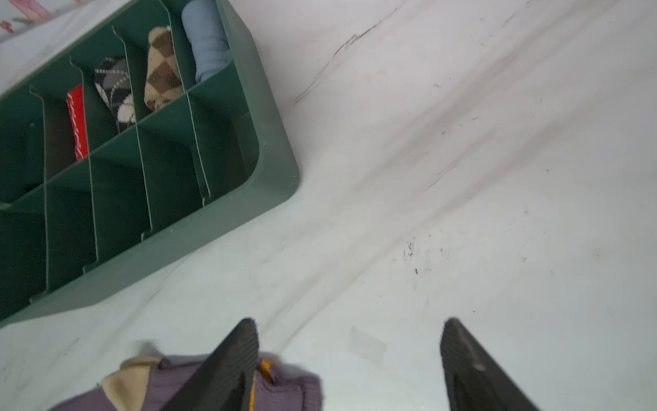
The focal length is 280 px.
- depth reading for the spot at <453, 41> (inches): 9.7
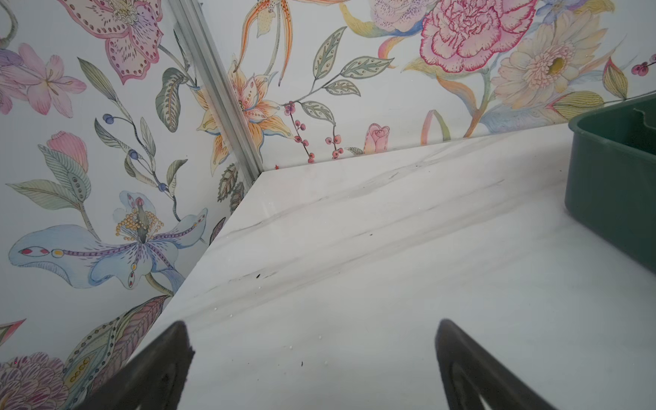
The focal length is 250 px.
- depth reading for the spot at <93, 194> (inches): 10.9
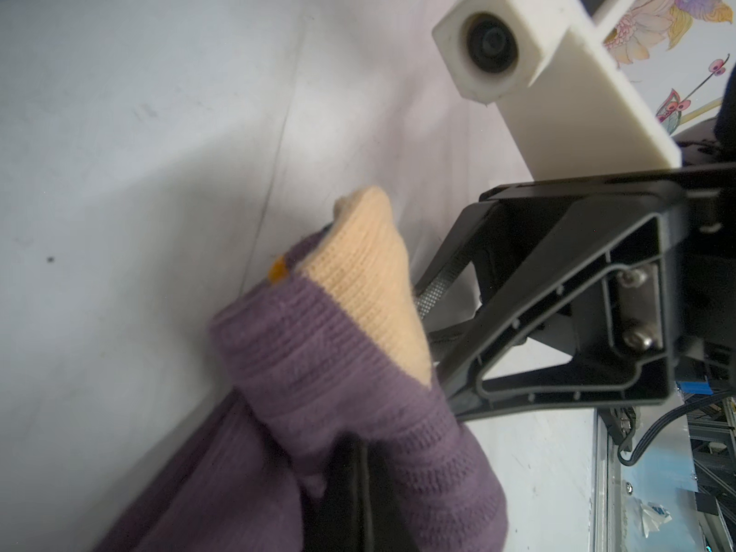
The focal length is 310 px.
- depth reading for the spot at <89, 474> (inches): 2.6
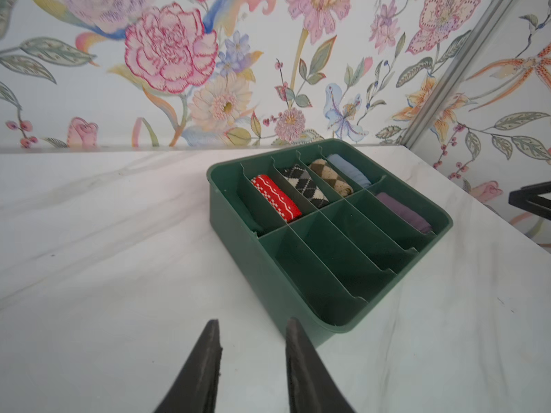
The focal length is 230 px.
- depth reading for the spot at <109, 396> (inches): 7.4
